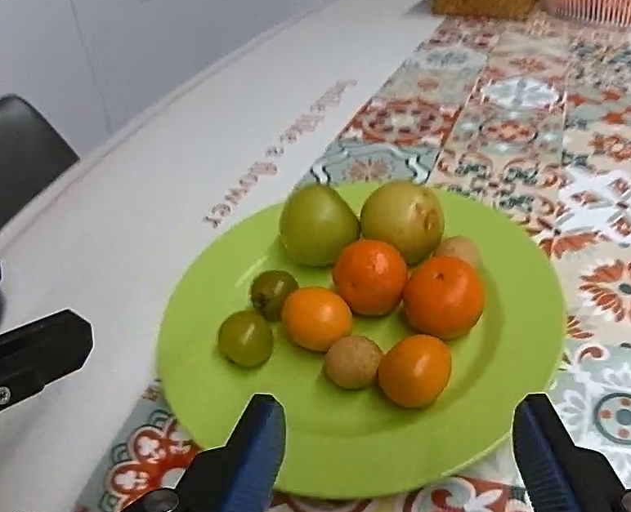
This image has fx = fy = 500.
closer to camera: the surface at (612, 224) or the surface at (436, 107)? the surface at (612, 224)
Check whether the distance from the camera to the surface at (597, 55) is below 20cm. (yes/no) no
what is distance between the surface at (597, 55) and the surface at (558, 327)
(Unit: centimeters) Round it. 49cm
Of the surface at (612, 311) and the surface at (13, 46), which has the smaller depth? the surface at (612, 311)
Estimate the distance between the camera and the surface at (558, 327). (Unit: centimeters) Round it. 22cm
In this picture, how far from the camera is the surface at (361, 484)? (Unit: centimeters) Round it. 18cm
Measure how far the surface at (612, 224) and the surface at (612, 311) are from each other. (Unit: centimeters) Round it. 8cm
